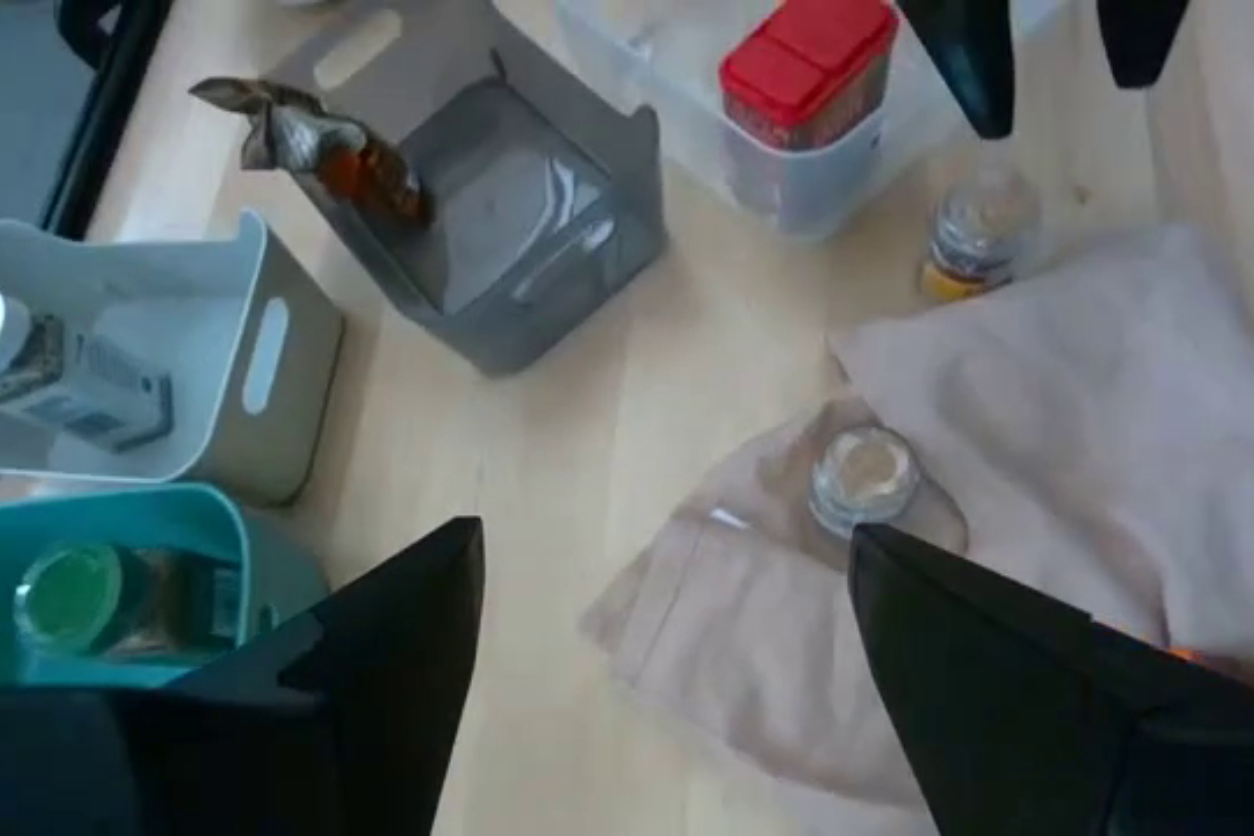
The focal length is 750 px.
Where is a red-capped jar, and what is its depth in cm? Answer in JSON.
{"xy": [802, 77], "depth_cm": 30.5}
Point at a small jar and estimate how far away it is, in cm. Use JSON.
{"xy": [49, 372], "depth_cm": 35.7}
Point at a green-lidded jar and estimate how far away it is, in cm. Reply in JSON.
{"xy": [117, 602], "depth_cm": 27.3}
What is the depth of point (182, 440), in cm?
42.4
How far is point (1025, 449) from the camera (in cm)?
29.7
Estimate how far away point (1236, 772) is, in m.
0.049
